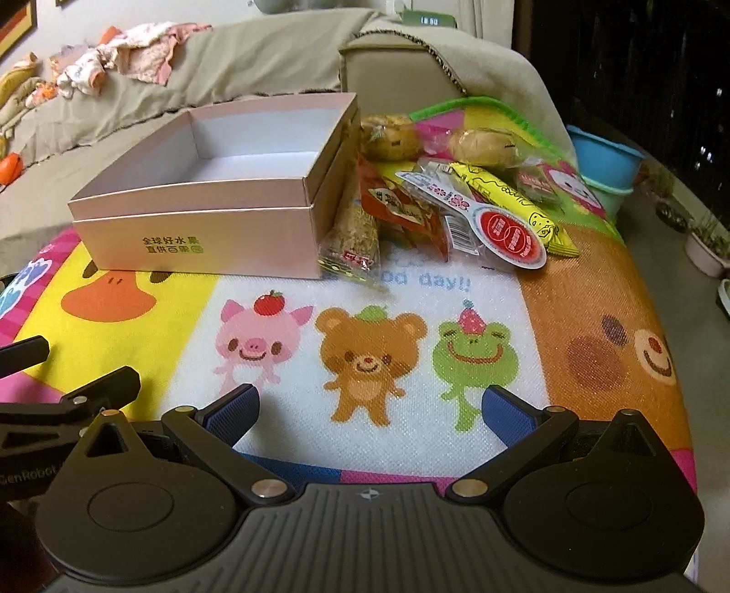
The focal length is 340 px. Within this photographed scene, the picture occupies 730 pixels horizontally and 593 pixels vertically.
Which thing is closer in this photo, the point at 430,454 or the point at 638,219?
the point at 430,454

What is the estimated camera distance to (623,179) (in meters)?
0.802

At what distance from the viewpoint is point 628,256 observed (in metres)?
0.239

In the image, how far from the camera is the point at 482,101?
34.4 centimetres

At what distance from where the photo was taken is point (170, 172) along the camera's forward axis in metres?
0.289

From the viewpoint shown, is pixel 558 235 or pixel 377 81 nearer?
pixel 558 235

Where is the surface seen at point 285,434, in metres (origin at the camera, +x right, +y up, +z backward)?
(-0.036, -0.054, -0.137)

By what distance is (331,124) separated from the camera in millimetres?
289

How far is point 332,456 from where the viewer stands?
131 mm

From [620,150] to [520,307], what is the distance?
0.986 m

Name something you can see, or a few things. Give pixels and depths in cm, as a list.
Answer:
- round red-and-white label packet (507, 235): 20.0 cm
- yellow packet (516, 205): 22.7 cm
- red packet (397, 205): 19.3 cm
- empty pink box (205, 242): 18.3 cm
- grainy bar (354, 240): 18.6 cm
- cartoon play mat (365, 356): 16.5 cm

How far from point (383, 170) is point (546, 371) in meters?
0.225

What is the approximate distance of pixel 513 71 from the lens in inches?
12.07

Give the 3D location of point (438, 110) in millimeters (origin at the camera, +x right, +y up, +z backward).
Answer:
(84, 244, -361)

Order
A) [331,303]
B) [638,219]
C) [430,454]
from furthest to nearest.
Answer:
[638,219]
[331,303]
[430,454]

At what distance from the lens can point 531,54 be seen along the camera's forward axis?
1.700 ft

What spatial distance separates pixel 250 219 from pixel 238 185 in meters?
0.020

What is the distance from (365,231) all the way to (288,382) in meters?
0.093
